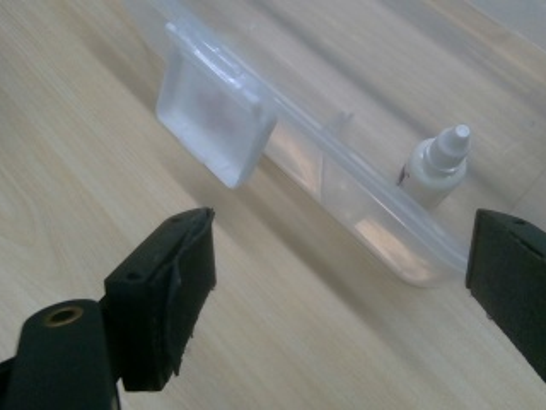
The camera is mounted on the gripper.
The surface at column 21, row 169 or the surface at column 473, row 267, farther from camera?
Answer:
The surface at column 21, row 169
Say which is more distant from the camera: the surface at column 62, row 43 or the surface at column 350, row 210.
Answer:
The surface at column 62, row 43
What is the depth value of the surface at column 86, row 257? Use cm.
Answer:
24.7 cm
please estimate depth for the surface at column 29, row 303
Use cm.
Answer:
24.1 cm
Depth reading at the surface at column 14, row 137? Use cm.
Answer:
28.0 cm
